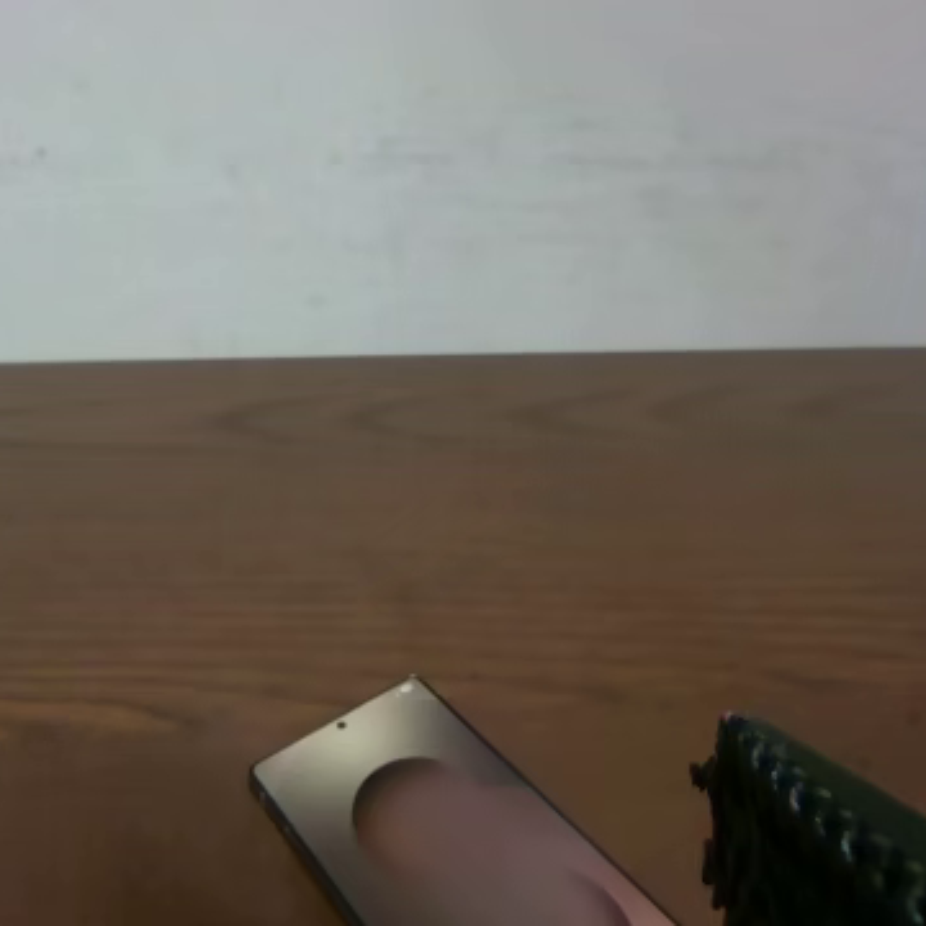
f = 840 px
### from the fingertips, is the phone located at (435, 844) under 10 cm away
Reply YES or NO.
NO

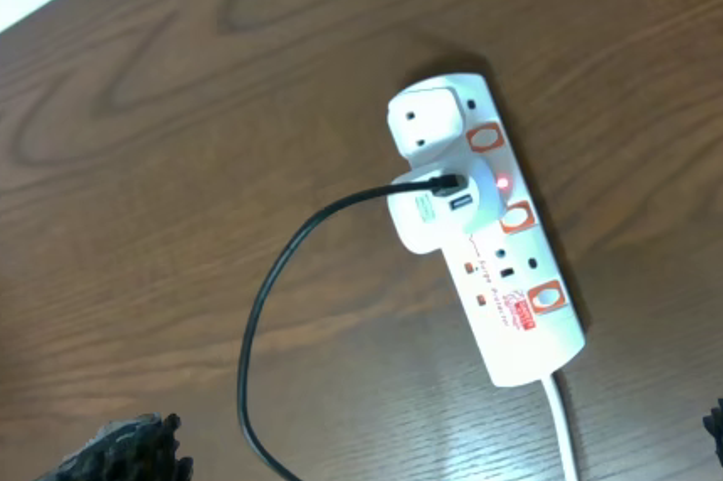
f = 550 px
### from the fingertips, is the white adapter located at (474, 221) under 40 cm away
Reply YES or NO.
YES

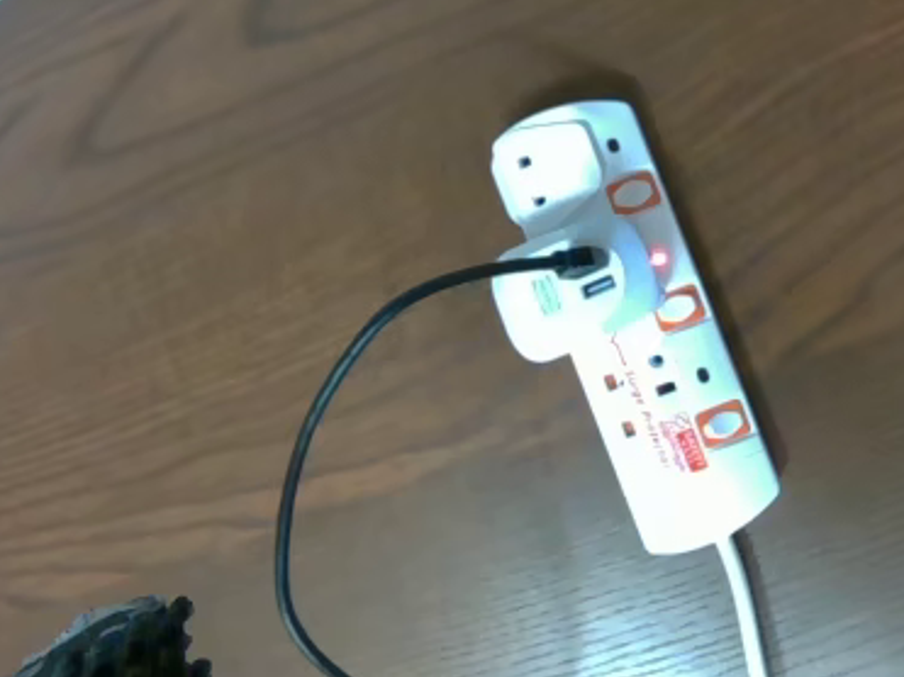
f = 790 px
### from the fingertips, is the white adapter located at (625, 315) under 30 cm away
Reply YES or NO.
YES

